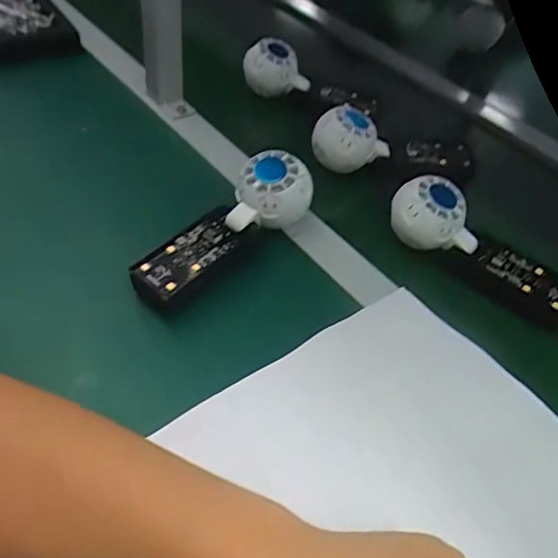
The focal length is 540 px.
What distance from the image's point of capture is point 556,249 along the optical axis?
1.816 ft

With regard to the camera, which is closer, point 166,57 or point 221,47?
point 166,57

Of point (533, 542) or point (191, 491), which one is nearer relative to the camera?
point (191, 491)

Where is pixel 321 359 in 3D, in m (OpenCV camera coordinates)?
(0.031, 0.059, 0.396)

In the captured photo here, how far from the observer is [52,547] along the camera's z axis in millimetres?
250

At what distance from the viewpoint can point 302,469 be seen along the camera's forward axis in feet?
1.27

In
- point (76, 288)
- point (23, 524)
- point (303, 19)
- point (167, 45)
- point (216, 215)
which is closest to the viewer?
point (23, 524)

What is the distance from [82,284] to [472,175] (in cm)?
50.9

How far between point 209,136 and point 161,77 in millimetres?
149

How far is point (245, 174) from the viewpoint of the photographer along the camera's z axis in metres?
0.45

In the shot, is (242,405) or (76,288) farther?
(76,288)

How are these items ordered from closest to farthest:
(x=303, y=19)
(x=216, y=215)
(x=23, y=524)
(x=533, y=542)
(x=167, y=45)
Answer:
(x=23, y=524) < (x=533, y=542) < (x=216, y=215) < (x=167, y=45) < (x=303, y=19)

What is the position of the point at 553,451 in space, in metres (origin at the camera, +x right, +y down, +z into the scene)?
(0.181, 0.114, 0.357)

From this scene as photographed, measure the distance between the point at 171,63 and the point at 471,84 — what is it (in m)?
0.73

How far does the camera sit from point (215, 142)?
735 millimetres

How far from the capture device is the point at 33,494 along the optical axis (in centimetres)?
24.6

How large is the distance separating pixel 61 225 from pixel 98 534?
1.360 ft

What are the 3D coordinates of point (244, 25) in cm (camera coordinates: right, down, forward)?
(-4.4, -32.5, 69.4)

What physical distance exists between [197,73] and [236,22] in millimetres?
97

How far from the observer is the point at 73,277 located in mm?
714

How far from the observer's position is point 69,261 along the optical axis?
26.50 inches

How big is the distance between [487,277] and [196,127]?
0.39 metres

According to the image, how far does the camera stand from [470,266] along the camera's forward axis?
476 millimetres
